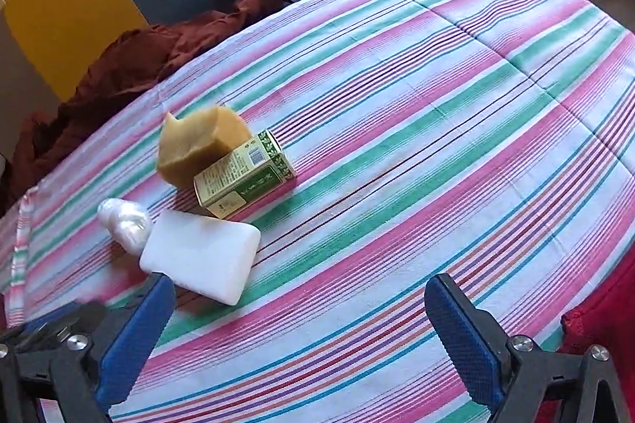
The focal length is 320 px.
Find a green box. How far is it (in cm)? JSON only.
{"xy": [244, 178], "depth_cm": 22.4}
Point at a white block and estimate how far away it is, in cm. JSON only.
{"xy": [202, 261], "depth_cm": 21.3}
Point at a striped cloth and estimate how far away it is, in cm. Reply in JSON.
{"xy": [455, 111], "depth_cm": 22.5}
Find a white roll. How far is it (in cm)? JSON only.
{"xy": [124, 222], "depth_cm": 24.1}
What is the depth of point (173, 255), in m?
0.23
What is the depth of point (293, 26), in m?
0.36
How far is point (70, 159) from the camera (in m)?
0.40
